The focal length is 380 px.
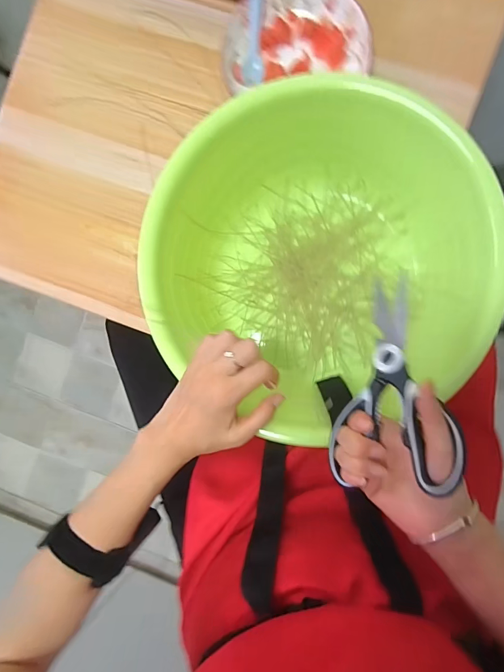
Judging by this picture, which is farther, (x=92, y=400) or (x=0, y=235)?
(x=92, y=400)

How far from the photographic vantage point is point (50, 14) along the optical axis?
58.3 cm

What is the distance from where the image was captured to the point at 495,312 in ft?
1.193

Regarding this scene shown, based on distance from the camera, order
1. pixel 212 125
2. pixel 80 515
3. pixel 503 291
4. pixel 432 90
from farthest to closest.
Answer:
pixel 432 90 > pixel 212 125 > pixel 503 291 > pixel 80 515

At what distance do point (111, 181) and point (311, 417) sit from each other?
1.353ft

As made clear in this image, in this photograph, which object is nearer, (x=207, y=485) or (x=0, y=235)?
(x=207, y=485)

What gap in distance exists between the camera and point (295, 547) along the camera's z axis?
357mm

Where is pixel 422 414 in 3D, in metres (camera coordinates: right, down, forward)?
(0.131, 0.061, 0.278)

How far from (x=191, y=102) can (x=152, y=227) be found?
0.802ft

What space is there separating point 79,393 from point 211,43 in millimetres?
895

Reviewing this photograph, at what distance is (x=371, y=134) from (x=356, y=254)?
0.419 feet

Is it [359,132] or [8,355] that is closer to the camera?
[359,132]

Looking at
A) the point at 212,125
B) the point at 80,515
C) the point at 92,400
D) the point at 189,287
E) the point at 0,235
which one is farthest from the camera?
the point at 92,400

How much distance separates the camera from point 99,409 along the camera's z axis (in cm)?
110.6

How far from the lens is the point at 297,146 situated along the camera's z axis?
465mm

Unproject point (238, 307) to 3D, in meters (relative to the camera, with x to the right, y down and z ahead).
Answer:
(-0.014, -0.031, 0.480)

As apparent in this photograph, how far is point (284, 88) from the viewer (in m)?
0.411

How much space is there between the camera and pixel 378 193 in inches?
18.90

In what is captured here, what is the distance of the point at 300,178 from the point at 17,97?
0.400 meters

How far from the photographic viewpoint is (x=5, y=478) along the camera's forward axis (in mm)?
1197

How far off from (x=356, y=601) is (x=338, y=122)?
47.5cm

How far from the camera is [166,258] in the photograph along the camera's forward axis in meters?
0.414

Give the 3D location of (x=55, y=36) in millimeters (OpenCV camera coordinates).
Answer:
(-259, -395, 583)
